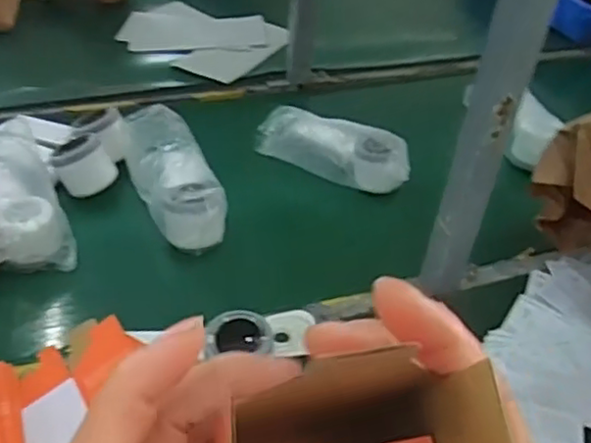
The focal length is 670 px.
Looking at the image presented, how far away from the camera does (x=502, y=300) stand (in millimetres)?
658

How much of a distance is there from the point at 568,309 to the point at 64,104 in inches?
26.26

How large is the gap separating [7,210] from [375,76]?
1.816 ft

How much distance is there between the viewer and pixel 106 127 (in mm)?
773

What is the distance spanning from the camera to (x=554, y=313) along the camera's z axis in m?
0.636

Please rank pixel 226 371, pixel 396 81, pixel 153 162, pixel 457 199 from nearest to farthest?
pixel 226 371 < pixel 457 199 < pixel 153 162 < pixel 396 81

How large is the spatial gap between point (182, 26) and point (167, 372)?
3.134ft

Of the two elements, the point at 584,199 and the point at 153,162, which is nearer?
the point at 584,199

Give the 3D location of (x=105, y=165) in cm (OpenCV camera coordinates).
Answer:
(-21.5, -6.4, 75.6)

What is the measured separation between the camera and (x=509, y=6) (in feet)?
1.593

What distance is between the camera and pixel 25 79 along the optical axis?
3.048 ft

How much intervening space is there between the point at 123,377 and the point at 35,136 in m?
0.640

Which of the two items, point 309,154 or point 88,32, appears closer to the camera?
point 309,154

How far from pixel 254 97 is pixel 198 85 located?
0.261 feet

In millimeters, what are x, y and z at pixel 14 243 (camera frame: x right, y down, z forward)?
(-266, 21, 632)

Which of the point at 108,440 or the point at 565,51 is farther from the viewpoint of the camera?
the point at 565,51

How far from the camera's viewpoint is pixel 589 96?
1.211m

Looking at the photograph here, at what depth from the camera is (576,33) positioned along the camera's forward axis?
1.110 m

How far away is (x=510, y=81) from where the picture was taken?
0.510 m

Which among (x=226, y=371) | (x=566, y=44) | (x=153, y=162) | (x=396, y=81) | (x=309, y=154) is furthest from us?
(x=566, y=44)

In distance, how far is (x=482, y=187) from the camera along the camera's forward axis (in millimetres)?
578

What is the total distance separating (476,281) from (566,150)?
6.43 inches

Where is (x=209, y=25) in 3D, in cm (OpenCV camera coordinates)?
(-13.7, -31.1, 106.0)
